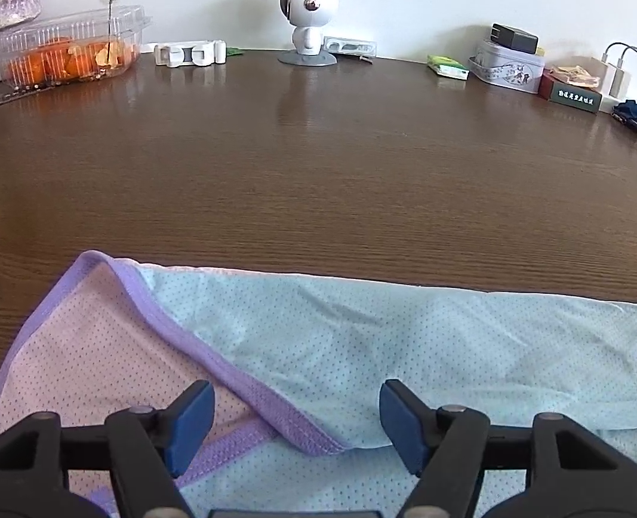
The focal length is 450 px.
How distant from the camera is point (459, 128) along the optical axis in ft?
1.47

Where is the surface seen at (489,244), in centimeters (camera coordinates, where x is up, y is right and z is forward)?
(1.1, 11.5, 28.5)

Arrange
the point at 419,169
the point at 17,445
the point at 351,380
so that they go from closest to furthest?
the point at 17,445
the point at 351,380
the point at 419,169

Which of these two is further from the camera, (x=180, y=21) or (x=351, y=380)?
(x=180, y=21)

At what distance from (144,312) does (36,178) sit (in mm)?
207

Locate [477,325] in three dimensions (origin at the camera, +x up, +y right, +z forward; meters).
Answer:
(-0.032, 0.078, 0.206)

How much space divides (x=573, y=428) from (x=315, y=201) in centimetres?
24.3

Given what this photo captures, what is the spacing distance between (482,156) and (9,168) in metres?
0.43

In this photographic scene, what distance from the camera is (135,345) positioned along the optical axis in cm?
19.2

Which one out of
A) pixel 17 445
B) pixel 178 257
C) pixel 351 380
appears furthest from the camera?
pixel 178 257

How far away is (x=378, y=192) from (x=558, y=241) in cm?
14.1

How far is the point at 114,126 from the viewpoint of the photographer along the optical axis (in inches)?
15.52

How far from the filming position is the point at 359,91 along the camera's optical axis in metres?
0.52

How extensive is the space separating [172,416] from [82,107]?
46.3 cm

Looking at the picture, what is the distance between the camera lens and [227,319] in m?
0.21

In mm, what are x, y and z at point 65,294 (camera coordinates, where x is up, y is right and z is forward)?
(-18, -133, 209)

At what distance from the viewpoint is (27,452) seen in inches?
2.82

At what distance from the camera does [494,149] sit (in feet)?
1.36

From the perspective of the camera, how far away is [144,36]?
64.6cm

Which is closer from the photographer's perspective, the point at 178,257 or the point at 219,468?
the point at 219,468

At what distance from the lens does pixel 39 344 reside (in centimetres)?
18.3

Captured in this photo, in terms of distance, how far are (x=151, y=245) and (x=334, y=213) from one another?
0.391 feet

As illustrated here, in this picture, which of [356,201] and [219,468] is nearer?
[219,468]
